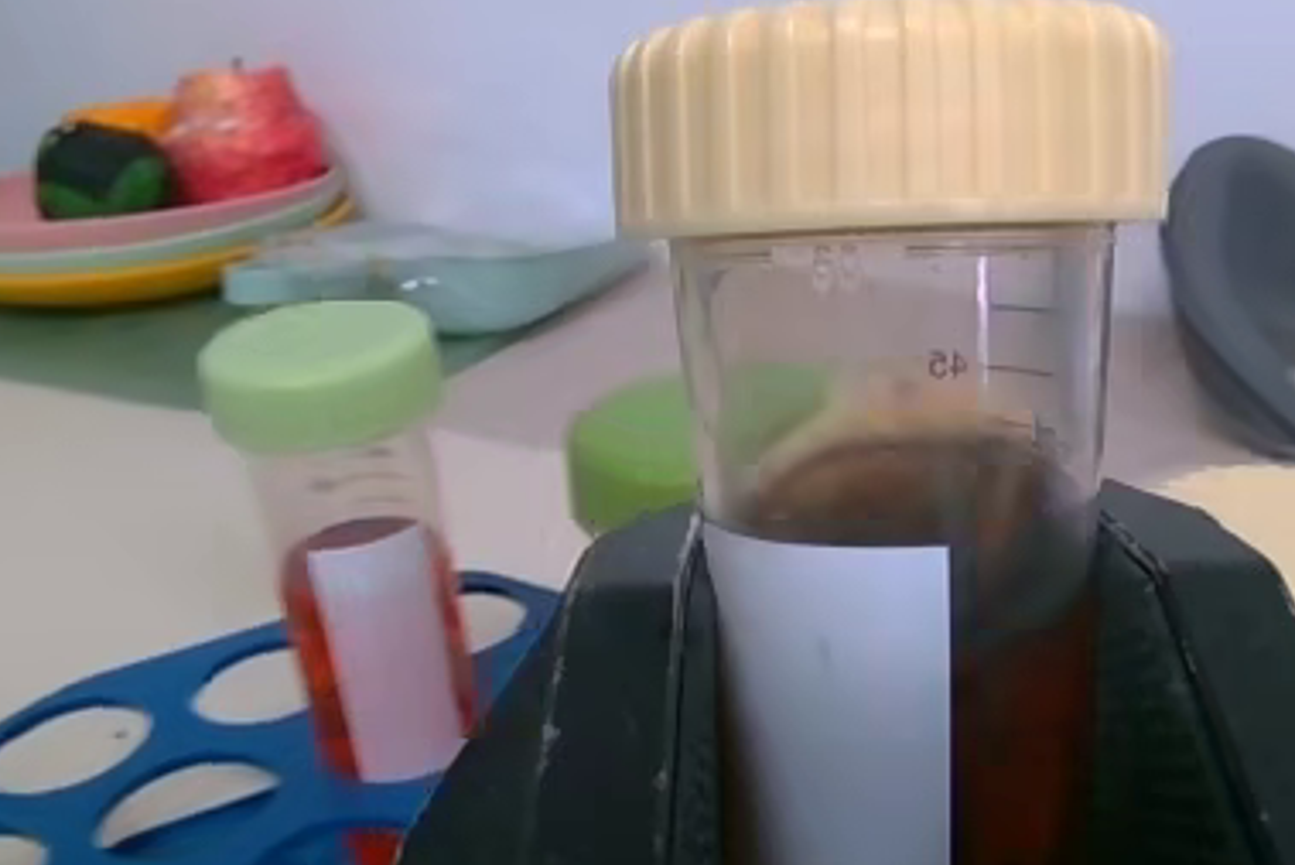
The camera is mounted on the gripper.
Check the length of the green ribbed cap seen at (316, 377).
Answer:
Looks like 0.034 m.
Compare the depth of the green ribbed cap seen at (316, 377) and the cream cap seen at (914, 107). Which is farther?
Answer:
The green ribbed cap sits farther back.
